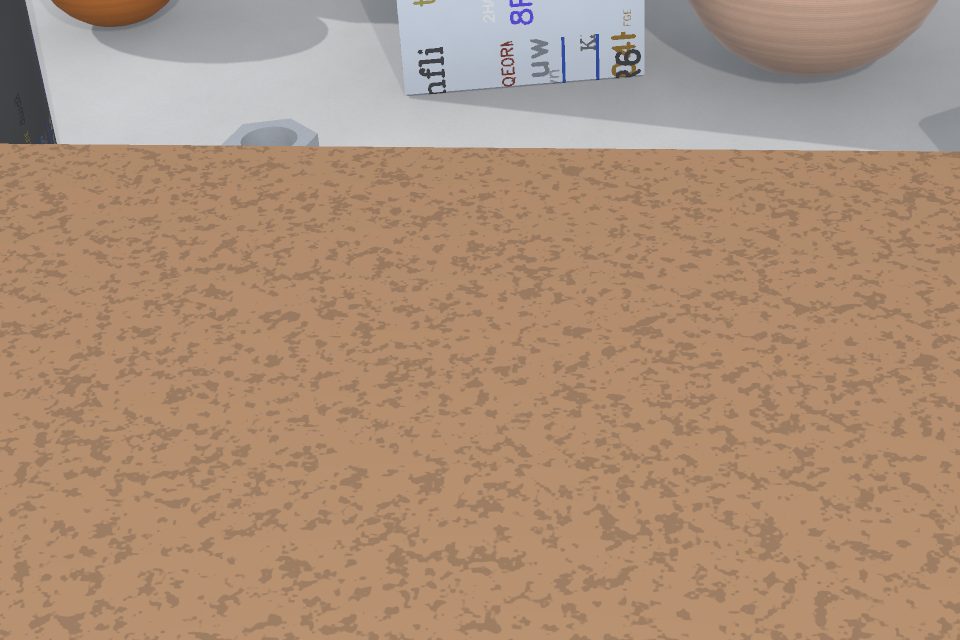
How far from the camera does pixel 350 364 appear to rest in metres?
0.176

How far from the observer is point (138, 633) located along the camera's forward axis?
0.472 feet

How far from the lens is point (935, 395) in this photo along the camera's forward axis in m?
0.166

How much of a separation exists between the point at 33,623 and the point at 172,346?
43 millimetres

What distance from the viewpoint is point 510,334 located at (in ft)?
0.589

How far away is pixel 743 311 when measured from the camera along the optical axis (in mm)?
181

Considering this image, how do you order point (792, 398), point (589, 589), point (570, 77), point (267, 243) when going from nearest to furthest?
point (589, 589) → point (792, 398) → point (267, 243) → point (570, 77)

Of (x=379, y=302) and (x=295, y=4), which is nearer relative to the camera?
(x=379, y=302)

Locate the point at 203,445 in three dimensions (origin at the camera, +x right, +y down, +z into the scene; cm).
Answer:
(-2.8, 1.3, 16.6)

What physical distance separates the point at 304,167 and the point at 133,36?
25.7 centimetres

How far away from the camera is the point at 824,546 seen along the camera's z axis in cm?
14.8

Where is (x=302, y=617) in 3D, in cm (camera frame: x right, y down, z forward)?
(-1.6, 2.6, 14.4)

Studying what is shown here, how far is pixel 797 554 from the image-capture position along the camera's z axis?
0.147 metres

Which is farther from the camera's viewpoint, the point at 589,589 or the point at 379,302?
the point at 379,302

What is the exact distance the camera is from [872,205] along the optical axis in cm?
19.8

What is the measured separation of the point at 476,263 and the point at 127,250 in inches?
1.69

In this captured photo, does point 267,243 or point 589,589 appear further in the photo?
point 267,243

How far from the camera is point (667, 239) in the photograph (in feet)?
0.637

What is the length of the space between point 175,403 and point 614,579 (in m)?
0.053

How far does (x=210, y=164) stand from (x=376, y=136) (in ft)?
0.592

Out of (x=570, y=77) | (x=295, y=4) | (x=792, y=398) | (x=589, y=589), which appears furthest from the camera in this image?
(x=295, y=4)

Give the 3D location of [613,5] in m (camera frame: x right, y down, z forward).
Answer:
(0.033, -0.077, 0.403)
